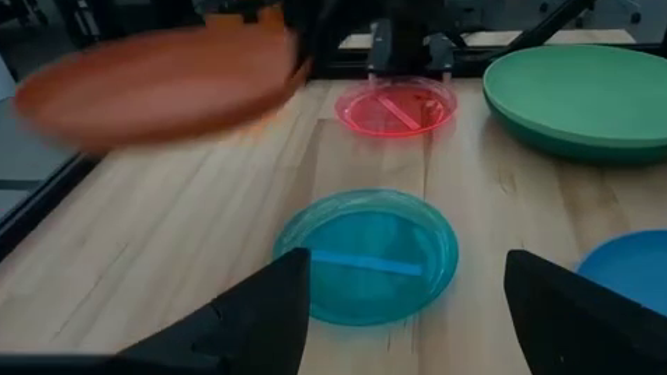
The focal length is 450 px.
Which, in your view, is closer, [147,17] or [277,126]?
[277,126]

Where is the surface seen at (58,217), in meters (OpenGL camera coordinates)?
(-0.283, -0.031, -0.492)

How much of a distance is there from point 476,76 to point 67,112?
531mm

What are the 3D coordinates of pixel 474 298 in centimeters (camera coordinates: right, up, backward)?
(11.2, -8.8, -34.8)

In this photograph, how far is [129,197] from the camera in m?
0.508

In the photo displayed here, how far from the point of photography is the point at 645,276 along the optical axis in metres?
0.328

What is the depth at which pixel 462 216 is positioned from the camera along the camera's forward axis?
1.393ft

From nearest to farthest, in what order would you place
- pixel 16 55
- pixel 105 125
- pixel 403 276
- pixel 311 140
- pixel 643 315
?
pixel 643 315 < pixel 105 125 < pixel 403 276 < pixel 311 140 < pixel 16 55

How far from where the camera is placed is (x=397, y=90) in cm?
63.6

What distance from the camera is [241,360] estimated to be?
2.50 inches

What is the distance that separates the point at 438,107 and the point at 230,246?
1.065 feet

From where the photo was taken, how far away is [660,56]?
58.8cm

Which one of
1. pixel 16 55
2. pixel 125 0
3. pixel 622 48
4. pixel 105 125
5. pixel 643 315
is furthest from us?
pixel 16 55

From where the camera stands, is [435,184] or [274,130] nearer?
[435,184]

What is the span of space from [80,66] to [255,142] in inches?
9.40

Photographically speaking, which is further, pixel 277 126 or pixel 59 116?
pixel 277 126

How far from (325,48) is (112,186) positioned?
0.323 m

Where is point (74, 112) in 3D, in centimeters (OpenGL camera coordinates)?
(-16.4, 4.8, -30.5)

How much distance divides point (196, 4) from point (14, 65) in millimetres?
1346

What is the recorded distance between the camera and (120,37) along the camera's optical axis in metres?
2.820

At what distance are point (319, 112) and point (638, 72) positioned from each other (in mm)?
418

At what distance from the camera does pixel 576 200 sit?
42.1 centimetres

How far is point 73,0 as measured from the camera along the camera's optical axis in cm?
268.8
